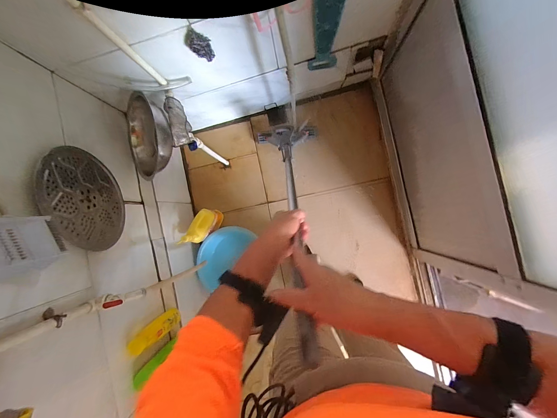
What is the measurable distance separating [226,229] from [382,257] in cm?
73.1

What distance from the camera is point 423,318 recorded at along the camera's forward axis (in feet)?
0.732

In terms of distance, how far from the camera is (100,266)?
674mm

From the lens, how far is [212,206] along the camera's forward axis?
129.0cm

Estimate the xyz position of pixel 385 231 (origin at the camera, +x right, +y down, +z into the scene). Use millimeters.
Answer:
(477, 101, 1126)

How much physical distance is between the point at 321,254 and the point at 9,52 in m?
1.191

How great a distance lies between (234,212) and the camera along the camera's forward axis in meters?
1.230

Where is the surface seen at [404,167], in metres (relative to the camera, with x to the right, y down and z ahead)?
(0.518, -0.170, 1.033)

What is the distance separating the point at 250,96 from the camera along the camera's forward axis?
3.542 feet

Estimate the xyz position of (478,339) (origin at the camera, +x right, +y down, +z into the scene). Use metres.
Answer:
(0.169, 0.110, 0.212)

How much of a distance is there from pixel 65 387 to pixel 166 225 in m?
0.560

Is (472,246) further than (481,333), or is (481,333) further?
(472,246)

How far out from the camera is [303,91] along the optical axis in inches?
45.25

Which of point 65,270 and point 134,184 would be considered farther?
point 134,184

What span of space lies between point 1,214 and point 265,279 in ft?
1.663

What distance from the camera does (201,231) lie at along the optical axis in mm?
1059

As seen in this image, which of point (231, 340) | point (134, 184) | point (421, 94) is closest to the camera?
point (231, 340)

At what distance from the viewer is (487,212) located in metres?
0.610

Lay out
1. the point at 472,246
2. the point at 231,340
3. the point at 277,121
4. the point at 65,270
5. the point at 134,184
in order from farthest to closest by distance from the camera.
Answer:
the point at 277,121 > the point at 134,184 > the point at 472,246 > the point at 65,270 > the point at 231,340

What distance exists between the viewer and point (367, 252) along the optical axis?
1.150 metres

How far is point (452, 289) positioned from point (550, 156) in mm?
895

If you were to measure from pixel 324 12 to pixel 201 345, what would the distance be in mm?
827

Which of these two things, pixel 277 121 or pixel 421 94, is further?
pixel 277 121
